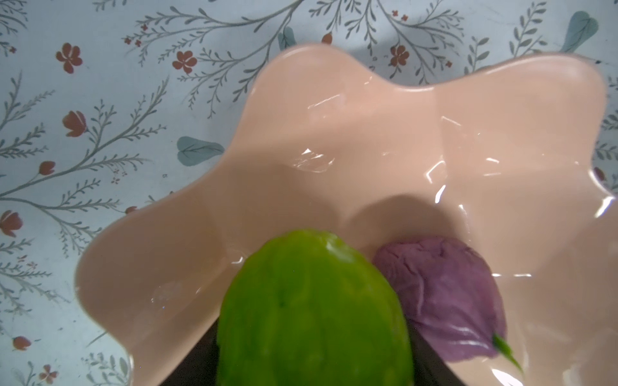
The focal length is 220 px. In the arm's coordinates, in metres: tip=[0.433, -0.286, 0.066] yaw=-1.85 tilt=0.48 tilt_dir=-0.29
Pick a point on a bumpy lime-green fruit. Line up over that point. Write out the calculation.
Bumpy lime-green fruit: pixel (282, 314)
Where the gripper would land: (306, 277)
Error right in the image ≈ -0.006 m
Error up in the image ≈ 0.019 m, ignoring height (the point only appears below the landing spot because of the viewpoint)
Image right, in the arm's axes = (cos(yaw), sin(yaw)) = (cos(-1.85), sin(-1.85)) = (-0.276, -0.961)
Image up, in the arm's axes = (-sin(yaw), cos(yaw)) = (0.961, -0.276)
Move = error right × image right + error up × image up = -0.006 × (-0.276, -0.961) + 0.019 × (0.961, -0.276) = (0.020, 0.001) m
Goal = tip + move = (0.433, -0.286) + (0.020, 0.001) = (0.453, -0.285) m
Length of the move = √(0.020² + 0.001²) = 0.02002 m
Already lined up (within 0.02 m)? 0.02002 ≥ 0.02, so no
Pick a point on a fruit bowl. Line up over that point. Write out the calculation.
Fruit bowl: pixel (361, 157)
Where the gripper would land: (306, 277)
Error right in the image ≈ 0.028 m
Error up in the image ≈ 0.067 m
Image right, in the arm's axes = (cos(yaw), sin(yaw)) = (cos(-1.85), sin(-1.85)) = (-0.276, -0.961)
Image up, in the arm's axes = (-sin(yaw), cos(yaw)) = (0.961, -0.276)
Move = error right × image right + error up × image up = 0.028 × (-0.276, -0.961) + 0.067 × (0.961, -0.276) = (0.057, -0.045) m
Goal = tip + move = (0.433, -0.286) + (0.057, -0.045) = (0.490, -0.331) m
Length of the move = √(0.057² + (-0.045)²) = 0.073 m
Already lined up (within 0.02 m)? 0.073 ≥ 0.02, so no
